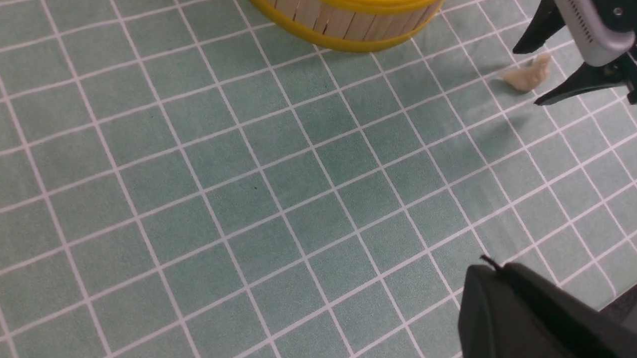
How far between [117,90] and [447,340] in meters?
0.320

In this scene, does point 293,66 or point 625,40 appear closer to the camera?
point 625,40

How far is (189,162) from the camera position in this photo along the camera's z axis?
13.67 inches

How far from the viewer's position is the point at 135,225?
0.322m

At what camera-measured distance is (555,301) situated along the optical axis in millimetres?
92

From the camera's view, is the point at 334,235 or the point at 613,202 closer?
the point at 334,235

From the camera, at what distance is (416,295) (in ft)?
1.171

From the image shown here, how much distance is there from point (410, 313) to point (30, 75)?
0.337 meters

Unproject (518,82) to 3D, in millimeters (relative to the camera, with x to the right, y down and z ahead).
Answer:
(200, -97, 456)

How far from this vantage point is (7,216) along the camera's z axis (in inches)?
11.92

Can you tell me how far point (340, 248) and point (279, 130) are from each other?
0.109 m

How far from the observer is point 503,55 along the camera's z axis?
0.474 meters

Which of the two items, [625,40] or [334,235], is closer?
[625,40]

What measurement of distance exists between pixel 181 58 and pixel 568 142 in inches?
14.88

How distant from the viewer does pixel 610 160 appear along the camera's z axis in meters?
0.462

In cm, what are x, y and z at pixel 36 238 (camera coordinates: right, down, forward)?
(-18.8, 4.0, 30.3)

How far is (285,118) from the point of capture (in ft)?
1.252
